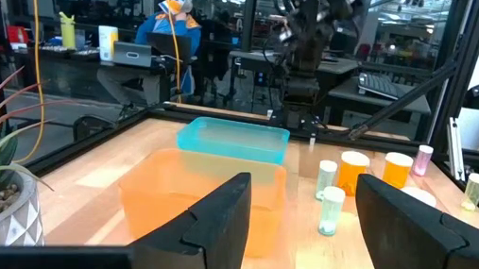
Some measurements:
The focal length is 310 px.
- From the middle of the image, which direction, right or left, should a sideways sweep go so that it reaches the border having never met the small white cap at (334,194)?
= left
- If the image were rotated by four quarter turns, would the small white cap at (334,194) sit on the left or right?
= right
